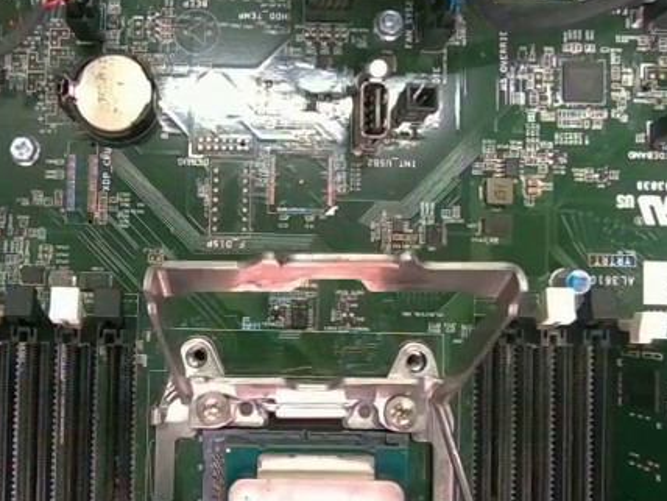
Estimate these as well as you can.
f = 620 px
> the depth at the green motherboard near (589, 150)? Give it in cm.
about 16.2 cm
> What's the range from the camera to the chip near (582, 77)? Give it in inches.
about 6.4 in
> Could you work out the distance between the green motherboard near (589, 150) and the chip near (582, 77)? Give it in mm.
about 20 mm
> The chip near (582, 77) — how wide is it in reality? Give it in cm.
about 1.2 cm
